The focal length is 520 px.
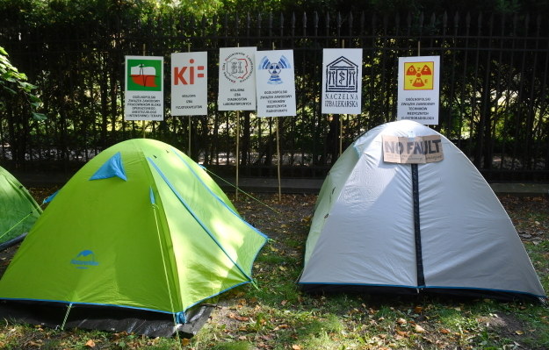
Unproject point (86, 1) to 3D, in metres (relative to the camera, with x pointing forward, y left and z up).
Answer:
(8.79, 3.20, 2.96)

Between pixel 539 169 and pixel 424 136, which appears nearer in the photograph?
pixel 424 136

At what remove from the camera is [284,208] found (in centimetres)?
759

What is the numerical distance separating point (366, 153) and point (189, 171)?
1.74 m

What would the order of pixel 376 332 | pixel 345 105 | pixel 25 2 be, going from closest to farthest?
pixel 376 332 → pixel 345 105 → pixel 25 2

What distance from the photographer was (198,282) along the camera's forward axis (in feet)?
14.0

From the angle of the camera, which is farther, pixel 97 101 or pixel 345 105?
pixel 97 101

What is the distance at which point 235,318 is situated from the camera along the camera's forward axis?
4188 millimetres

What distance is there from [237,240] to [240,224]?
0.40m

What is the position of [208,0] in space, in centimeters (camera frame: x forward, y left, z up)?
(1105, 141, 374)

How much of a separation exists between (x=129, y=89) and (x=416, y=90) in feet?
13.8

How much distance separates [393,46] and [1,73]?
19.7 feet

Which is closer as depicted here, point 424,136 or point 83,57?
point 424,136

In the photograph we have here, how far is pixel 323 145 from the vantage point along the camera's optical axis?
8.62m

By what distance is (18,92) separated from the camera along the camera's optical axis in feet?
20.6

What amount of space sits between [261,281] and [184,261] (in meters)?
0.98

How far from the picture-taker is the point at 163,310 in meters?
3.96

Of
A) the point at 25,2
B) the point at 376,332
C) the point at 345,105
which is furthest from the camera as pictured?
the point at 25,2

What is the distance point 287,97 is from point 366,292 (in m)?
3.71

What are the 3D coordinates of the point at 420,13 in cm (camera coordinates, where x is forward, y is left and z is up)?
(820, -232, 257)

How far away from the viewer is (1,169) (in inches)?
231

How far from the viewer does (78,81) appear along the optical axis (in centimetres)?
891

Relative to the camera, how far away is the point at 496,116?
333 inches
